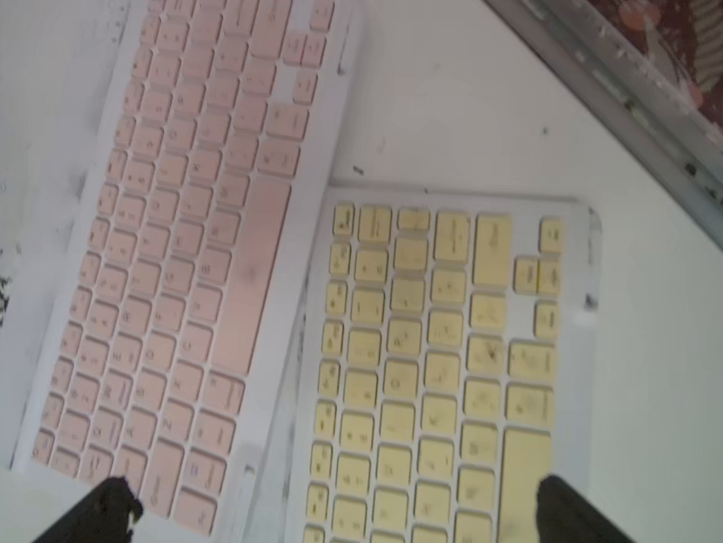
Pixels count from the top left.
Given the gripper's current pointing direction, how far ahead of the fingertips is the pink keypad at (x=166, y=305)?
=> Around 4.4 in forward.
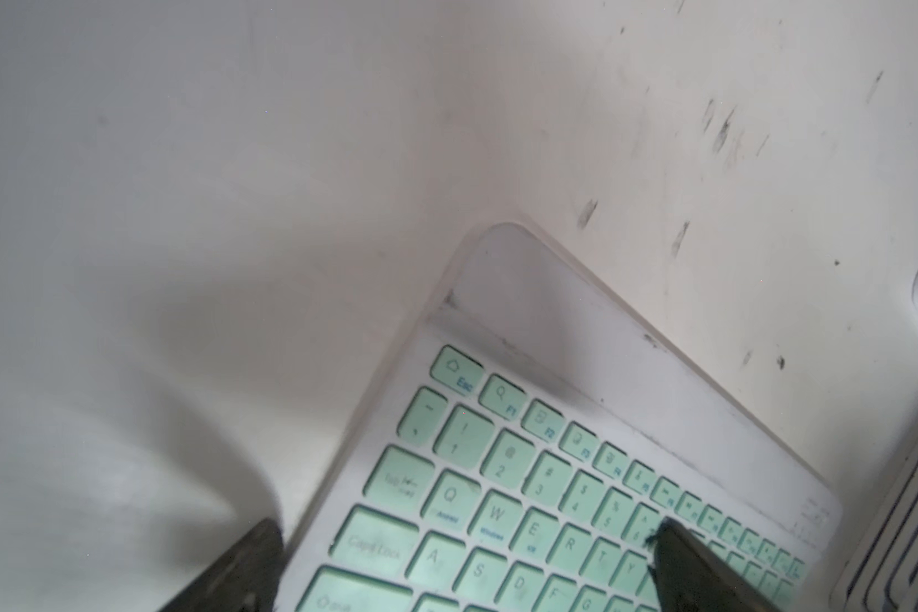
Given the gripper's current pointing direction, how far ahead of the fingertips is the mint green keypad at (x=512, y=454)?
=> Around 1.0 in forward.
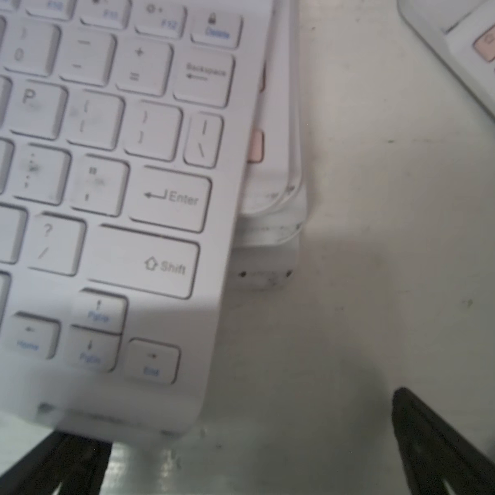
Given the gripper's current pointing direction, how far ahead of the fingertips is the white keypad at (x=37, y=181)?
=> Around 0.9 in forward.
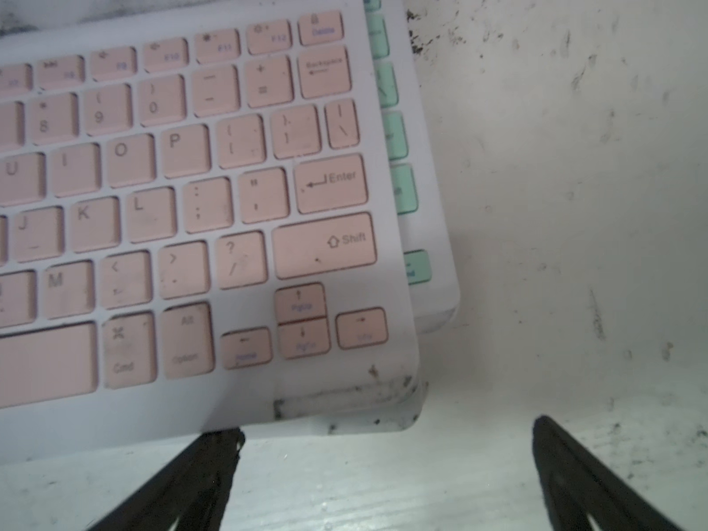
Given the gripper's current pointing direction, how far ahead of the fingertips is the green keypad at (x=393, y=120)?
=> Around 1.9 in forward.
